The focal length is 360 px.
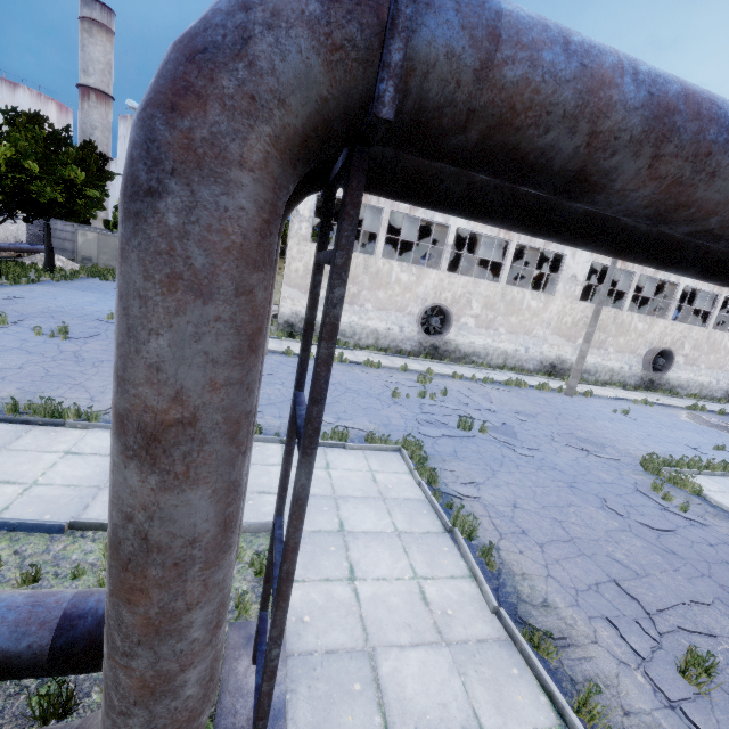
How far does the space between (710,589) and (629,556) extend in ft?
4.18

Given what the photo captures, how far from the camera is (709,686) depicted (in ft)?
15.6

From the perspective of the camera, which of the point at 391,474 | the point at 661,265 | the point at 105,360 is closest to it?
the point at 661,265

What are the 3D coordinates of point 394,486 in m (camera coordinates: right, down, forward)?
(0.66, 2.66, 7.93)

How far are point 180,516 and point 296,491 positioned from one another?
543 mm

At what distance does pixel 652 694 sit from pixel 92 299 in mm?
26355

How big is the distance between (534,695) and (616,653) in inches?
65.4

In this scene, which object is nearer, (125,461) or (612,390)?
(125,461)

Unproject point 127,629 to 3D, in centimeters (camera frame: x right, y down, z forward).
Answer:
(-107, 120, 165)

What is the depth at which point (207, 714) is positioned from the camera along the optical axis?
207 centimetres

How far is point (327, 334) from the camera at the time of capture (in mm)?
1680

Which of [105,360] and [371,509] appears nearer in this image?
[371,509]

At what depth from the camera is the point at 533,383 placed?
72.7ft

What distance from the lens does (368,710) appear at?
375 cm

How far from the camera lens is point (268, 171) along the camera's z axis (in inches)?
52.0

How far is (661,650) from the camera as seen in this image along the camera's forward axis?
5109mm

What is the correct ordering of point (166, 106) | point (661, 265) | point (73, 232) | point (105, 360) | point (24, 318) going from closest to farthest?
point (166, 106), point (661, 265), point (105, 360), point (24, 318), point (73, 232)

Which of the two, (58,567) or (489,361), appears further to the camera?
(489,361)

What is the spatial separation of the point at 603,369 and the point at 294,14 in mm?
30562

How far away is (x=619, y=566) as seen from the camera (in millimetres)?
6785

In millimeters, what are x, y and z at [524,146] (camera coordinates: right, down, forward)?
(661, -901, 1506)

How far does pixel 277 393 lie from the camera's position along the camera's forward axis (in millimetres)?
12023

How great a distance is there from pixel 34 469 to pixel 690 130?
8906 millimetres
